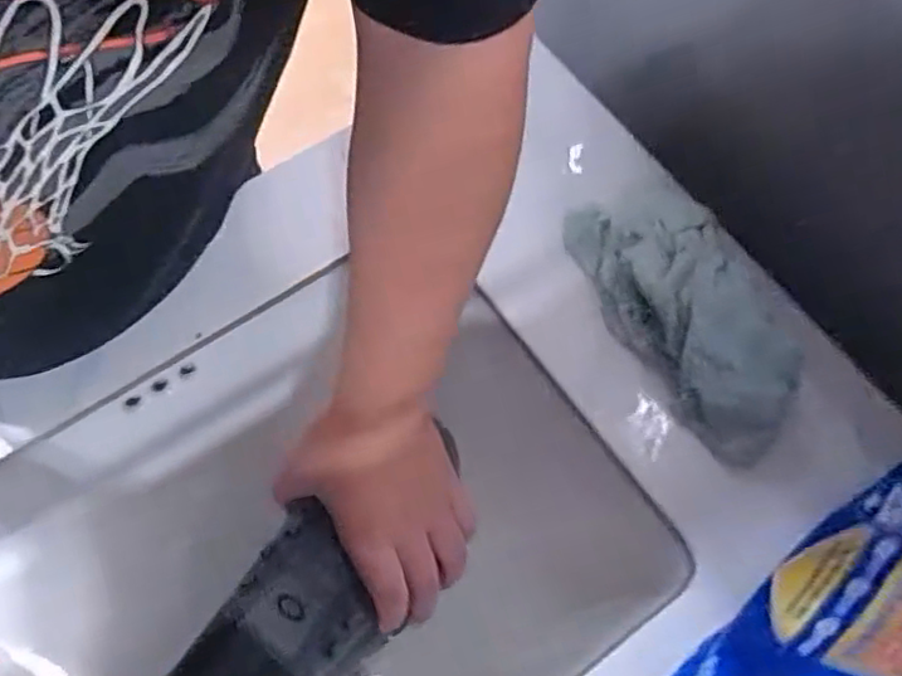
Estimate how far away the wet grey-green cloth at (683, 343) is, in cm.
50.3
